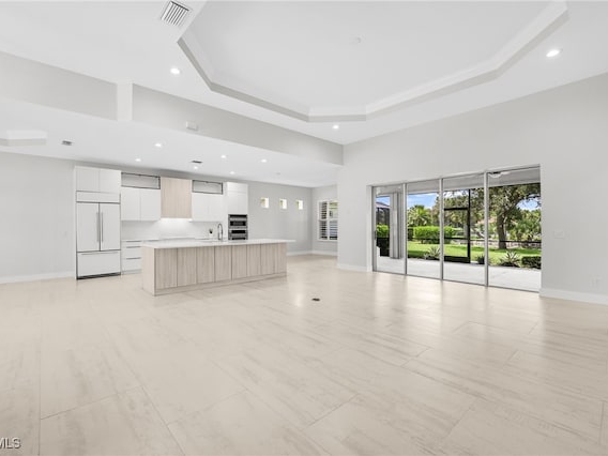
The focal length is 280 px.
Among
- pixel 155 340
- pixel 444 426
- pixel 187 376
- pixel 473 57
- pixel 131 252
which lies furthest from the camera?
pixel 131 252

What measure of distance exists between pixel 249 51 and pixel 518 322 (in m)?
5.02

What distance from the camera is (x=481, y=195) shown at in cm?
601

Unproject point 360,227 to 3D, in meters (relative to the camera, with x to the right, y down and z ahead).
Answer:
(1.49, -0.01, 7.77)

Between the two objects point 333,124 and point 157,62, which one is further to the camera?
point 333,124

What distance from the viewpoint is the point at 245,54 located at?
4.01 m

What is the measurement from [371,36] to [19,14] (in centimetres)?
411

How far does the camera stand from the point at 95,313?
3.86 meters

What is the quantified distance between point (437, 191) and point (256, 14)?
5213mm

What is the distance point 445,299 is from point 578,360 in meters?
2.09

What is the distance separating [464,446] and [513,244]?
18.5ft

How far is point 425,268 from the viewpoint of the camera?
26.4 feet

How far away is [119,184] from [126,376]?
20.6 ft

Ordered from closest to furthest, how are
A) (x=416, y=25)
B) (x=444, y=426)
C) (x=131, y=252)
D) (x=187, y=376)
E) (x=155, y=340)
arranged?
(x=444, y=426) < (x=187, y=376) < (x=155, y=340) < (x=416, y=25) < (x=131, y=252)

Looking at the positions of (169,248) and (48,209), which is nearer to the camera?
(169,248)

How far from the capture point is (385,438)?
1.62 m

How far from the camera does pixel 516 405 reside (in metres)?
1.97

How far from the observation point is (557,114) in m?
4.94

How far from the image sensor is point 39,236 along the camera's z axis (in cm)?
642

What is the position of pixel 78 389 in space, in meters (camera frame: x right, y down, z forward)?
(-1.69, 1.20, 2.02)

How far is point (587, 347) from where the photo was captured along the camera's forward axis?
2.96m

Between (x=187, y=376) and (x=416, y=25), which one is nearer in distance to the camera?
(x=187, y=376)

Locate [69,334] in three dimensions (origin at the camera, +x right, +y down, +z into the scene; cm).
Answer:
(-268, 121, 307)
